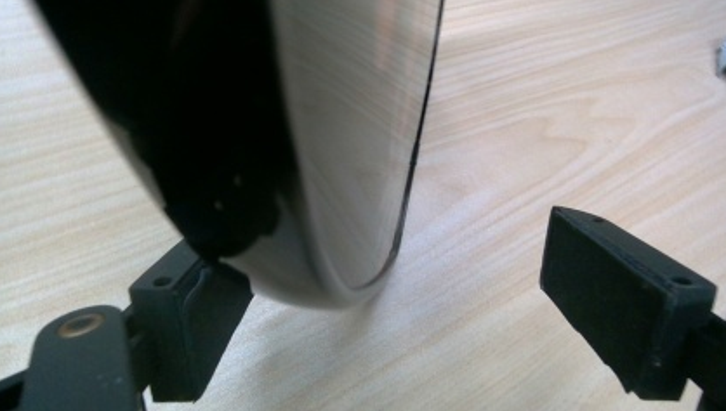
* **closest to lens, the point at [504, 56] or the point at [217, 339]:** The point at [217, 339]
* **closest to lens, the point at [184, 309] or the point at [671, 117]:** The point at [184, 309]
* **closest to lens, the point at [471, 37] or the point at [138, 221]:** The point at [138, 221]
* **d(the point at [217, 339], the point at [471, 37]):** 8.8 in
